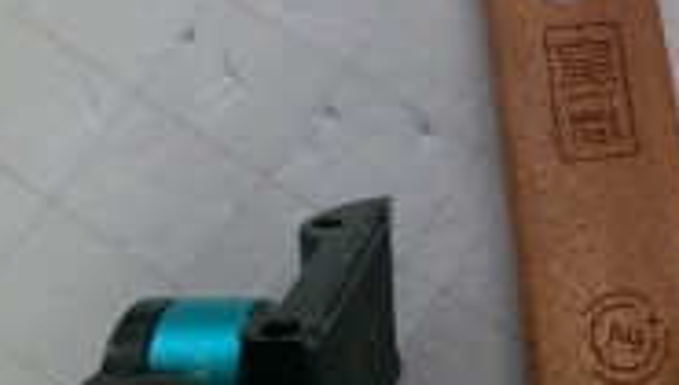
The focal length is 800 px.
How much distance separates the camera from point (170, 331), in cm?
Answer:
7.7cm.
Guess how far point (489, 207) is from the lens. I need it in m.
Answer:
0.113m.
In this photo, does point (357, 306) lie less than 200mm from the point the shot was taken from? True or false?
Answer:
True.
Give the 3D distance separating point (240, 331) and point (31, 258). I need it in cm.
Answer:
6.2cm.
